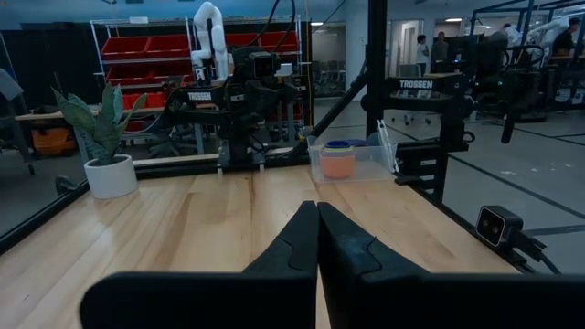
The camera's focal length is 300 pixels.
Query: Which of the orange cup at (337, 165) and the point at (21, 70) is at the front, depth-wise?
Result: the orange cup at (337, 165)
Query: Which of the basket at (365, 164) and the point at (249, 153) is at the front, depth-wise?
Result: the basket at (365, 164)
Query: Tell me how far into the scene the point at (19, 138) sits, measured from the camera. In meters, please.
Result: 3.100m
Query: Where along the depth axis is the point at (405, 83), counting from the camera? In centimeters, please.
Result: 77.2cm
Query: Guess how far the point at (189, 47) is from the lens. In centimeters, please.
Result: 350.9cm
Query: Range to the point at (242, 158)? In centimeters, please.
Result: 77.7cm
